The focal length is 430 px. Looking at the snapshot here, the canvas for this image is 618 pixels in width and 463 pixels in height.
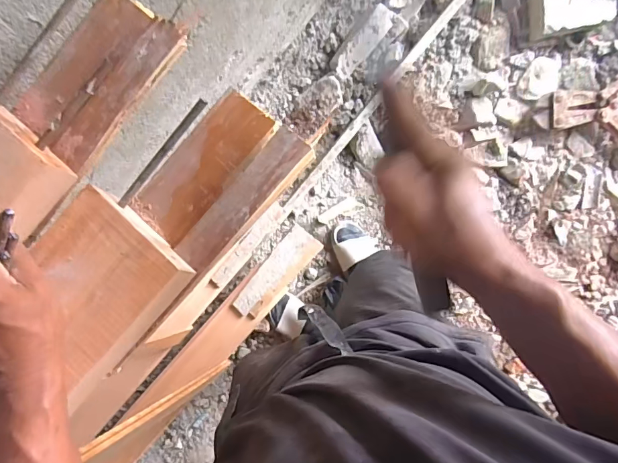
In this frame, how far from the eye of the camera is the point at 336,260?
1.216 metres

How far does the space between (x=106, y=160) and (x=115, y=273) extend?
0.455 metres

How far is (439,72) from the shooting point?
4.230 feet

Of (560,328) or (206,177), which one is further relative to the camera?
(206,177)

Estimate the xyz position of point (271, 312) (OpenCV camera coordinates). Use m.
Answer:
(-0.110, 0.233, 1.176)

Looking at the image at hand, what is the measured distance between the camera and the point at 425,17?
1.272 meters

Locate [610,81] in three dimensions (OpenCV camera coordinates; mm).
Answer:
(817, -401, 1277)

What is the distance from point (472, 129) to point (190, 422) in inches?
46.56

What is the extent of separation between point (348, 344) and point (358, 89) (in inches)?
37.53

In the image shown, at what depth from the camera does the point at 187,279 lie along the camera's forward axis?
36.0 centimetres

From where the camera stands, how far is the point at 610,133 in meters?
1.274

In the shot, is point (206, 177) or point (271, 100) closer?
point (206, 177)

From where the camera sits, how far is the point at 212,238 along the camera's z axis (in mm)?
368

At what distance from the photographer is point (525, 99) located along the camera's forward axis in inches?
51.01

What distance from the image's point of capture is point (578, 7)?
1.252 metres

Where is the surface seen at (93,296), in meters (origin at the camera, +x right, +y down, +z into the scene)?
(-0.175, 0.053, 0.327)

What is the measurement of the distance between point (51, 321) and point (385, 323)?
0.371 metres

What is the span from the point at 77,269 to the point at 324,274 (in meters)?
0.937

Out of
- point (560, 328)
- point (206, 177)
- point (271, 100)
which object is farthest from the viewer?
point (271, 100)

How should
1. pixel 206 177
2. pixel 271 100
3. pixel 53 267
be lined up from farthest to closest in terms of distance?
pixel 271 100, pixel 206 177, pixel 53 267

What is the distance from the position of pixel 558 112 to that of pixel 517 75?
6.24 inches

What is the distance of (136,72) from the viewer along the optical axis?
1.192 ft

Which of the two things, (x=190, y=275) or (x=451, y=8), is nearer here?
(x=190, y=275)
